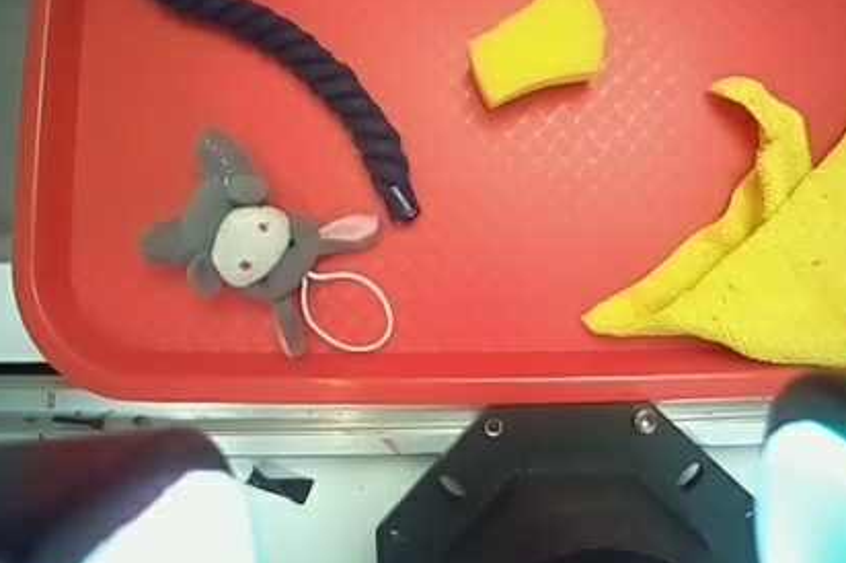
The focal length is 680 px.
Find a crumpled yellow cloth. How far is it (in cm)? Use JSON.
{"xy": [787, 243], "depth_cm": 27.0}
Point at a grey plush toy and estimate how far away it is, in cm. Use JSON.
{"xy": [243, 239], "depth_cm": 25.3}
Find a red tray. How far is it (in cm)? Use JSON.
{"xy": [506, 354], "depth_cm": 28.1}
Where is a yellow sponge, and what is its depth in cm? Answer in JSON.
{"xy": [539, 40], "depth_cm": 26.9}
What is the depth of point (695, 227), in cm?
28.6
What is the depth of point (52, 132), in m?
0.28
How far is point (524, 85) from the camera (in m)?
0.27
